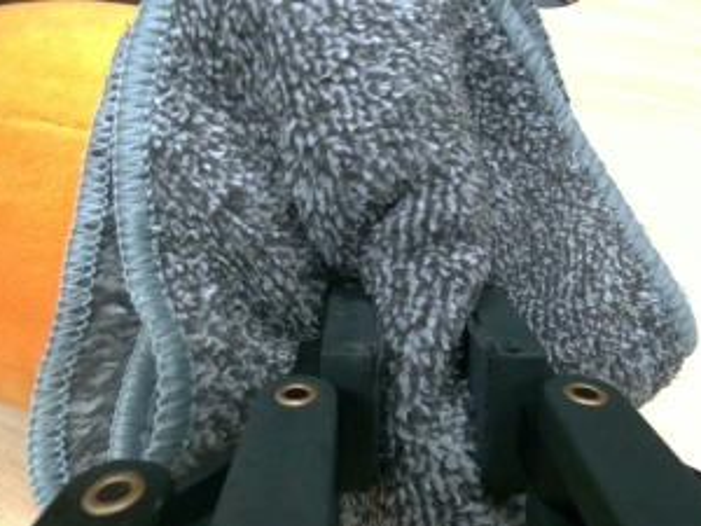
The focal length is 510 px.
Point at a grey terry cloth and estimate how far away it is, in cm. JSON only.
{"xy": [337, 136], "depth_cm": 8.4}
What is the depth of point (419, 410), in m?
0.081
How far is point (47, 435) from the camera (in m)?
0.090
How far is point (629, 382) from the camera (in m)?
0.102
